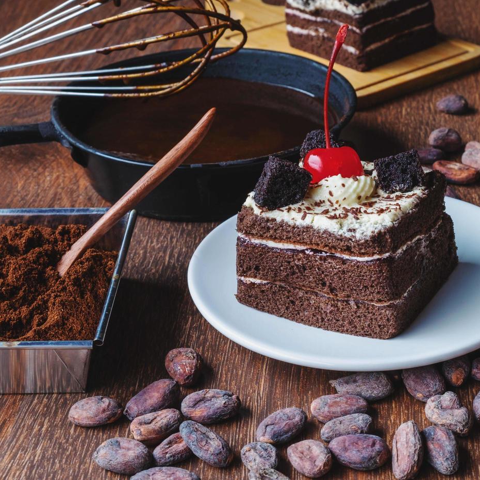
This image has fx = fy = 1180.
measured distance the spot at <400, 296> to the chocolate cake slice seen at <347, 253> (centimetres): 3
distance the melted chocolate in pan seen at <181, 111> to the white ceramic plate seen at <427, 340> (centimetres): 23
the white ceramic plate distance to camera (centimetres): 48
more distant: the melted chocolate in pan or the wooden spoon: melted chocolate in pan
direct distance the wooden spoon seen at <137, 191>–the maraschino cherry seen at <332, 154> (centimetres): 9
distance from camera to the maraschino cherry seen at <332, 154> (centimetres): 50
